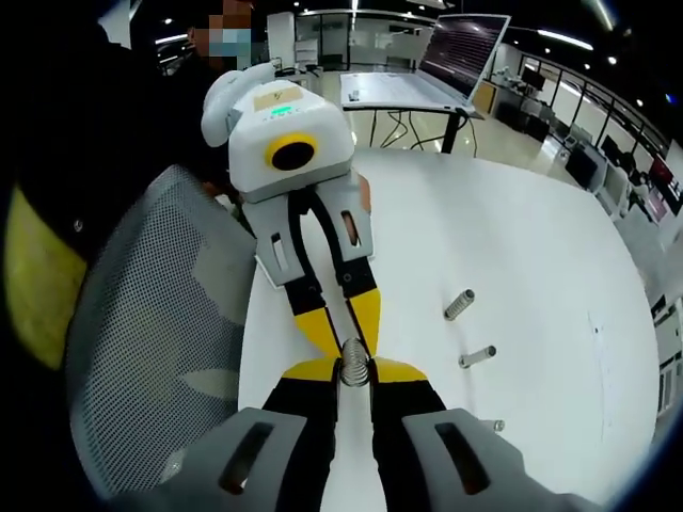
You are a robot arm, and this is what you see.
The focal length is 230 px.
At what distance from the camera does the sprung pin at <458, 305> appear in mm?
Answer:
220
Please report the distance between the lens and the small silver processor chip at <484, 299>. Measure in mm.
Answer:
not in this picture
